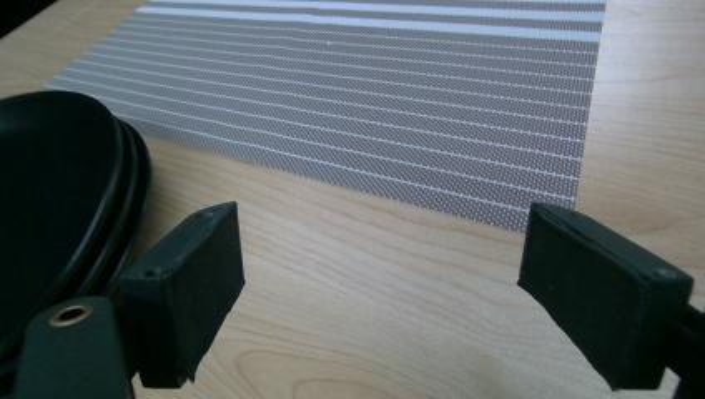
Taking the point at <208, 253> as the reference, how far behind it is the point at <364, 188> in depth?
~12.1 cm

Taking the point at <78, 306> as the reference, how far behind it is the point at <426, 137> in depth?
~14.9 cm

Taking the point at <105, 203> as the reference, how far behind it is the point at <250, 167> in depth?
~6.2 cm

